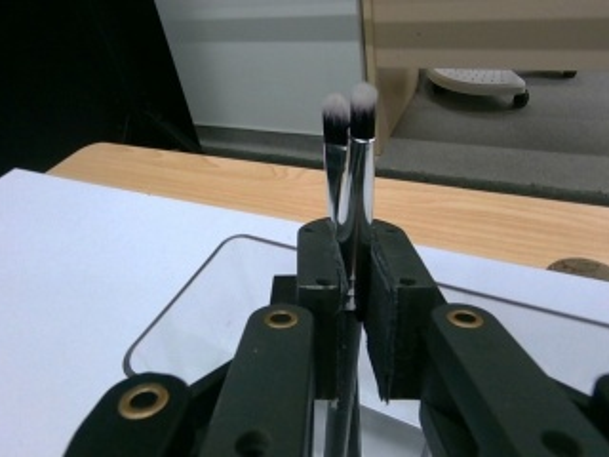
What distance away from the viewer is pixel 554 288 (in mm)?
231

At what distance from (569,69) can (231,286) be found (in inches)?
49.99

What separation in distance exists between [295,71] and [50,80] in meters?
0.75

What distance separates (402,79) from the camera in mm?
1596

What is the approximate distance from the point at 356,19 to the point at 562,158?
31.12 inches

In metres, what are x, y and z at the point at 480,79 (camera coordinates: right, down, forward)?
(0.682, -0.578, 1.582)

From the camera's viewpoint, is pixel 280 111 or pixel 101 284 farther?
pixel 280 111

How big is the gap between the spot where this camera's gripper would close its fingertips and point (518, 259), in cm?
21.4

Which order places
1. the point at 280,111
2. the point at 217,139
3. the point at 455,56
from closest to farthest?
the point at 455,56
the point at 280,111
the point at 217,139

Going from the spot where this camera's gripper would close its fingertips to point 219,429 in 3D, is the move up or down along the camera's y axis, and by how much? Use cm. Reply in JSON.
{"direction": "down", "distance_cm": 1.7}

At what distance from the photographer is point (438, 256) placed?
265 millimetres

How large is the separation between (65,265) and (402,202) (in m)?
0.27

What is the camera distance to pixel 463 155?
142.0 centimetres

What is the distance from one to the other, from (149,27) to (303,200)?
45.92 inches

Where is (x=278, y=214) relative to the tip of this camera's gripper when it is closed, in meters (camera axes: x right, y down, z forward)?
(-0.032, -0.019, 0.241)

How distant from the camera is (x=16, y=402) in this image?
0.769 feet

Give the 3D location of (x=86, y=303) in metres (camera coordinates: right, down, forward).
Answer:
(-0.150, 0.052, 0.285)

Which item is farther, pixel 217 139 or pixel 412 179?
pixel 217 139

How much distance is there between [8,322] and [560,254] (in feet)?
1.24

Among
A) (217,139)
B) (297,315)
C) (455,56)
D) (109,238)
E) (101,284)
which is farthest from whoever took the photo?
(217,139)

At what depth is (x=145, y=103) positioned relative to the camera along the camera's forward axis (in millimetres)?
1413

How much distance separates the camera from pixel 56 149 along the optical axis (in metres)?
1.31

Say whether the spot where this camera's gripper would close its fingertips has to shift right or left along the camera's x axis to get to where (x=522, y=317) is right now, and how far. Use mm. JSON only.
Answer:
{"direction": "right", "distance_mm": 107}

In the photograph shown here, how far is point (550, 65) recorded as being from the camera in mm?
1101

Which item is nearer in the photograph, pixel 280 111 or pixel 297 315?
pixel 297 315

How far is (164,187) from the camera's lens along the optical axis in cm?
42.0

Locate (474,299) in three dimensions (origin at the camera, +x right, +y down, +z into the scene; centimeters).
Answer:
(9.8, 4.1, 23.5)
